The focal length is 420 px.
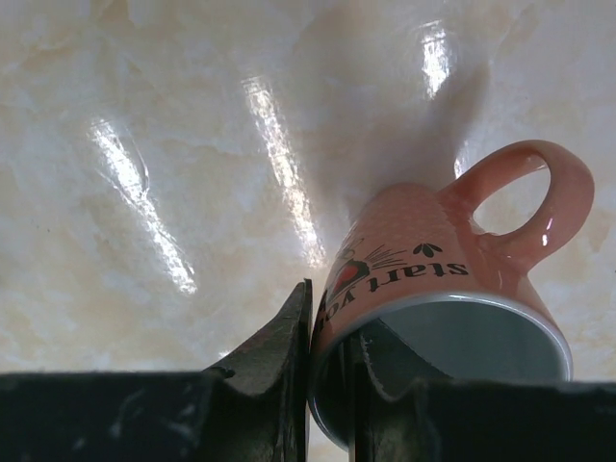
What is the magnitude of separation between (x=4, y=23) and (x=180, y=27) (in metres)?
0.063

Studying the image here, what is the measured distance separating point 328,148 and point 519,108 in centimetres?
7.4

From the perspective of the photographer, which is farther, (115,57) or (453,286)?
(115,57)

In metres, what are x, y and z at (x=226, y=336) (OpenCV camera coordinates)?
(-0.043, 0.056, 0.225)

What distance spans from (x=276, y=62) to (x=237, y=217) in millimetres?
68

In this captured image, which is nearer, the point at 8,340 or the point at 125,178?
the point at 125,178

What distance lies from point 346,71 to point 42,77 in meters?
0.114

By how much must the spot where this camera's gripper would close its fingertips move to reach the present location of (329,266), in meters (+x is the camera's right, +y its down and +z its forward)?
(0.002, -0.005, 0.047)

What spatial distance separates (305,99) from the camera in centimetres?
15.8

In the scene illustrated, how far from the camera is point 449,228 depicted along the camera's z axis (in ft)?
0.404

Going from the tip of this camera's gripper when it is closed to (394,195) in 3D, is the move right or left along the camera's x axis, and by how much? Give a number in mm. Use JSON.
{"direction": "right", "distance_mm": 25}

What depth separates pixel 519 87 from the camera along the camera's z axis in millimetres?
147

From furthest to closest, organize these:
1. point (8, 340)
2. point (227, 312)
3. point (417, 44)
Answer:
point (8, 340) → point (227, 312) → point (417, 44)

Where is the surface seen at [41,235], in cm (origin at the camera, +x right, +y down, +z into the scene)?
(-12.3, 0.2, 20.2)

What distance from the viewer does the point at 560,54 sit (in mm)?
140

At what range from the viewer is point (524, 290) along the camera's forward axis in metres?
0.101

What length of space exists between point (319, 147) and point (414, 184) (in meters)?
0.042

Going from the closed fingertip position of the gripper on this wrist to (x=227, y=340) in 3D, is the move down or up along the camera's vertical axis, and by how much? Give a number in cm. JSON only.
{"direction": "down", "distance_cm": 3.7}

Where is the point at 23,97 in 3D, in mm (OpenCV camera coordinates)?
(-109, -51, 169)

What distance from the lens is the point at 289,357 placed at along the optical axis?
0.082 m

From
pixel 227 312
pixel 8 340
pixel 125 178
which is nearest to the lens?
pixel 125 178

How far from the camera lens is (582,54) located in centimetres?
13.9

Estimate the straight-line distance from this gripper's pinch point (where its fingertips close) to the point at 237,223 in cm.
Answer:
6.1

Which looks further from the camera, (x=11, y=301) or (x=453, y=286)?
(x=11, y=301)

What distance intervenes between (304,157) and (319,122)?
16mm

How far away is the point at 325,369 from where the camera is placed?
107 millimetres

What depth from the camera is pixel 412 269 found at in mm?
103
